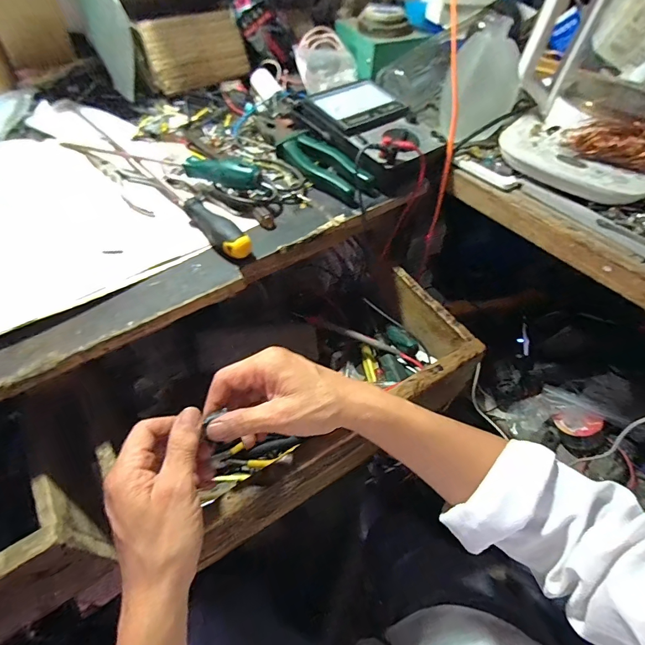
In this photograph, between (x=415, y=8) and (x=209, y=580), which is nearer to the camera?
(x=209, y=580)

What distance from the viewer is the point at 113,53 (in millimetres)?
542

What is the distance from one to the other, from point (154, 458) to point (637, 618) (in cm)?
34.1

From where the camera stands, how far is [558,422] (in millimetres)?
662

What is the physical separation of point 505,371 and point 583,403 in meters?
0.125

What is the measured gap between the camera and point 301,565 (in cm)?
53.2

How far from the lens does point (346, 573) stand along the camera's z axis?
537 millimetres

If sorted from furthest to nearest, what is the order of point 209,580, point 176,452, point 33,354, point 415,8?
point 415,8 → point 209,580 → point 33,354 → point 176,452

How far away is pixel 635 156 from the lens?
1.358 feet

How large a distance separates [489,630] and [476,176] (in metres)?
0.527

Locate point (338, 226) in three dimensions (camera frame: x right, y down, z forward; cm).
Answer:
(1.8, -10.7, 44.1)

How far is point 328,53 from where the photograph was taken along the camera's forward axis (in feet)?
1.933

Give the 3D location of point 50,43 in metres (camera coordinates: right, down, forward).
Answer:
(-0.385, -0.394, 0.557)

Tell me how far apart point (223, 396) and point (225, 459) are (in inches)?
5.28

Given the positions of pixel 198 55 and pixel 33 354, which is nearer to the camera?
pixel 33 354

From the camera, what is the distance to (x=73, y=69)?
1.961 feet

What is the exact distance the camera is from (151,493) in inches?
10.95

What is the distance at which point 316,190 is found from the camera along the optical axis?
476 mm

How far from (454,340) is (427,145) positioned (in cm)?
23.9

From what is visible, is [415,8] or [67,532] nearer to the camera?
[67,532]

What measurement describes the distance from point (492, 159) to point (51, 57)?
24.97 inches

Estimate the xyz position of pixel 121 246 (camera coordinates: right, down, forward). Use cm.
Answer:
(-20.8, -7.9, 40.9)

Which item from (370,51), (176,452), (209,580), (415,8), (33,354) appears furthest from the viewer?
(415,8)
